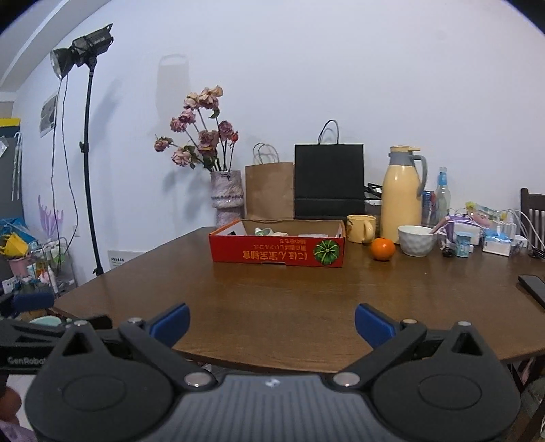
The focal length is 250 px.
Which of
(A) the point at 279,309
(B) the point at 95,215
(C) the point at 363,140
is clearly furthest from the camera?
(B) the point at 95,215

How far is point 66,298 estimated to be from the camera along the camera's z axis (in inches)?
16.60

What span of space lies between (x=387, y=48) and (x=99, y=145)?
1.636m

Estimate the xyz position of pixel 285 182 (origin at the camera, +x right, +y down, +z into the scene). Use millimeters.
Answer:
(46, -243, 953)

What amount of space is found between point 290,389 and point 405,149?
0.819 m

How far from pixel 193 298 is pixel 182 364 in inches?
16.25

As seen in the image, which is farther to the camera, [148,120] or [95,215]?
[95,215]

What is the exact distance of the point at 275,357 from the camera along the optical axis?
0.289 metres

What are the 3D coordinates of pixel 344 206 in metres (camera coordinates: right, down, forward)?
(0.251, -0.141, 0.874)

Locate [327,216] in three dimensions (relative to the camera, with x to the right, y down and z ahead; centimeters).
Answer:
(19.3, -10.6, 89.9)

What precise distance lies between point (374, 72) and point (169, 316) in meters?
1.119

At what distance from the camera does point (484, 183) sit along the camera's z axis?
79.2cm

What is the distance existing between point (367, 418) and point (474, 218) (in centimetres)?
105.5

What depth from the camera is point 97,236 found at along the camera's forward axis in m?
1.381

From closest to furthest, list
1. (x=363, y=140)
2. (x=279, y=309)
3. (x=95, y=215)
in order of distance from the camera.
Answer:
1. (x=279, y=309)
2. (x=363, y=140)
3. (x=95, y=215)

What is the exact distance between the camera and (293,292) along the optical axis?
461 millimetres

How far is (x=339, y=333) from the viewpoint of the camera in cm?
32.9

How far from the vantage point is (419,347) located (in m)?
0.074

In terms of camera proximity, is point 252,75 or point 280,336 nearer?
point 280,336

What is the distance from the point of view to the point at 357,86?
838 millimetres

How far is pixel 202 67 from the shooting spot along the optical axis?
954mm

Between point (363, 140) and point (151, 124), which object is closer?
point (363, 140)

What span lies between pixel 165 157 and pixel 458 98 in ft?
4.589
